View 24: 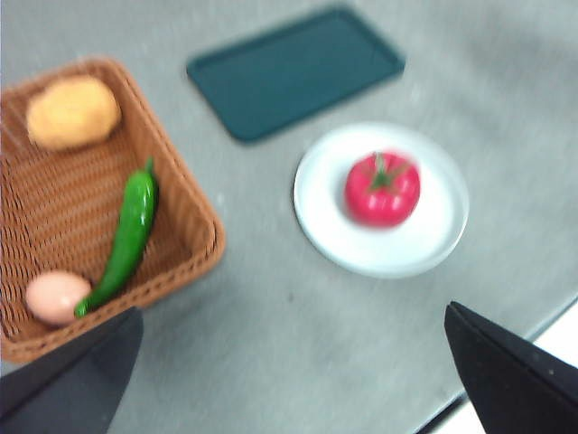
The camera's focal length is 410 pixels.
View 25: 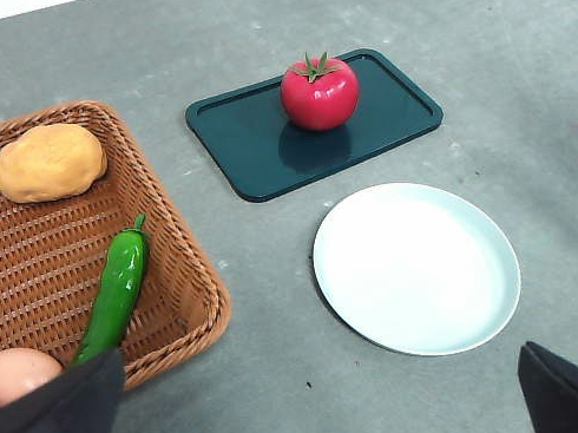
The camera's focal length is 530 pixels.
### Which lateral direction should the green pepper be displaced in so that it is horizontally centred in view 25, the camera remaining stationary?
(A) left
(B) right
B

